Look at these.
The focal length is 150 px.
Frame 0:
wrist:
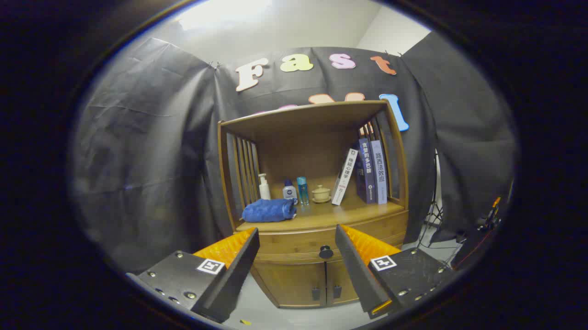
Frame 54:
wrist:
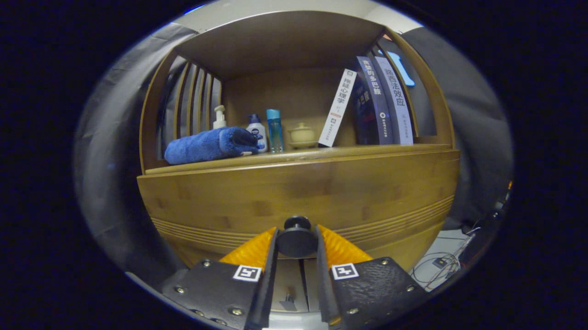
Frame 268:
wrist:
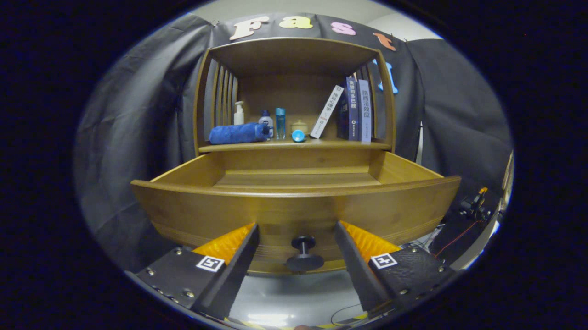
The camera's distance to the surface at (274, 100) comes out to 62 cm.
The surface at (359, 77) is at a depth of 46 cm.
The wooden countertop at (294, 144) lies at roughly 35 cm from the camera.
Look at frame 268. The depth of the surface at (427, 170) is 22 cm.
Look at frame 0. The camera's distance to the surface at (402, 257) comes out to 6 cm.
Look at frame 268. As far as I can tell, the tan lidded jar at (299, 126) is 57 cm from the camera.
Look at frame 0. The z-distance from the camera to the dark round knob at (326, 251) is 36 cm.
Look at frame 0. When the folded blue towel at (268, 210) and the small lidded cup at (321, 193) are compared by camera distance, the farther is the small lidded cup.
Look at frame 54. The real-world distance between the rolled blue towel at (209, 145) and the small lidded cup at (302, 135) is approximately 25 cm.
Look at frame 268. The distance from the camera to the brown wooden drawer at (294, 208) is 14 cm.
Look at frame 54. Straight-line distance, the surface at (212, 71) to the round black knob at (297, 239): 60 cm.
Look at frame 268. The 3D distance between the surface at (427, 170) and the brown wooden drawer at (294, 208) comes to 28 cm.
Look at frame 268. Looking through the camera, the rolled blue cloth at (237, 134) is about 38 cm away.
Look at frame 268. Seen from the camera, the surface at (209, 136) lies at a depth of 38 cm.
